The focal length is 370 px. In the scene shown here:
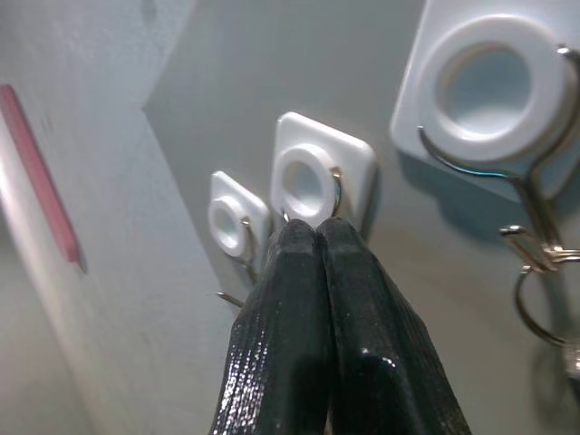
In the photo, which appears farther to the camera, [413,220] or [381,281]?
[413,220]

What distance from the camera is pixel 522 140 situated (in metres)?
0.067

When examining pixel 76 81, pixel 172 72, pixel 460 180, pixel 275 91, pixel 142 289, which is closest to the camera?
pixel 460 180

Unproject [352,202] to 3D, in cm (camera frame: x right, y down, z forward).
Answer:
(1.9, -0.3, 10.7)

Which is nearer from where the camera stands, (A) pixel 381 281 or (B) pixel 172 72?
(A) pixel 381 281

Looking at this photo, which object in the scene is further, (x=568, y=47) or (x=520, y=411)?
(x=520, y=411)

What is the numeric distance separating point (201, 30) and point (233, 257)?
0.097 meters

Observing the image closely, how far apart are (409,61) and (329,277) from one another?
52 millimetres

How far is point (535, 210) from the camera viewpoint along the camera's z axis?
2.85 inches

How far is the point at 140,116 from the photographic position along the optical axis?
213mm

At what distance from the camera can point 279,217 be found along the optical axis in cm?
13.9

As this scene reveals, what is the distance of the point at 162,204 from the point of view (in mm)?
231

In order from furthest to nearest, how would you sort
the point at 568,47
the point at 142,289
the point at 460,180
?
the point at 142,289, the point at 460,180, the point at 568,47

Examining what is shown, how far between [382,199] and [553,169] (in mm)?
42

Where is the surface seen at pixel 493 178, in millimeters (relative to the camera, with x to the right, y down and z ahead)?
(42, -7, 75)

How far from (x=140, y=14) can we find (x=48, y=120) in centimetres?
26.7

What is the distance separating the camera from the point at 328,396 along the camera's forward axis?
58 mm

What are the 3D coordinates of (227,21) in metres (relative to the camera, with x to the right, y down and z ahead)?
(-0.021, -0.068, 0.129)

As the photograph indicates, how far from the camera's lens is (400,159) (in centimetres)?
9.5

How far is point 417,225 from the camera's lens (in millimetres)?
97

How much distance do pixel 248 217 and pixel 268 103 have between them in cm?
4.9

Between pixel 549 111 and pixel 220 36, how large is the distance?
111 millimetres

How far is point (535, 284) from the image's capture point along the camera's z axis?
0.255ft
